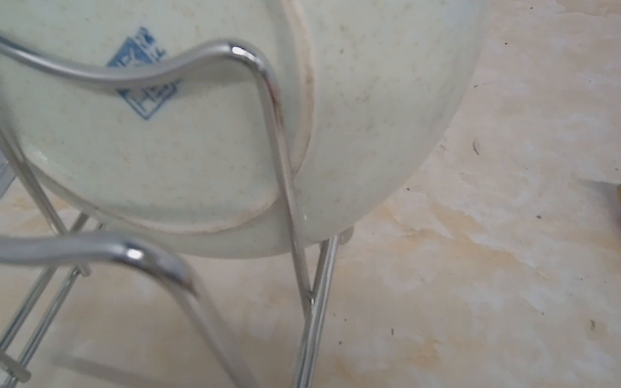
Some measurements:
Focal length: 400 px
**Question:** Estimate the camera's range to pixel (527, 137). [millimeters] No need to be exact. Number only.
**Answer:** 256

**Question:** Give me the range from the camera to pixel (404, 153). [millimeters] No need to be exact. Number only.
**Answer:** 107

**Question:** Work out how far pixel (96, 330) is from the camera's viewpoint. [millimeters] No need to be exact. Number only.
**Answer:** 174

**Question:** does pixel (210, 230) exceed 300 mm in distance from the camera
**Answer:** No

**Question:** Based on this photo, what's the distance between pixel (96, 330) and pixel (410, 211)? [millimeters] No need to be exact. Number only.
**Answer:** 164

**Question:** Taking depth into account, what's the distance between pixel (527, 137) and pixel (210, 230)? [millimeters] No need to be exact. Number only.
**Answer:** 210

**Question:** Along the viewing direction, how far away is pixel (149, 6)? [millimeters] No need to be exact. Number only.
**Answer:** 84

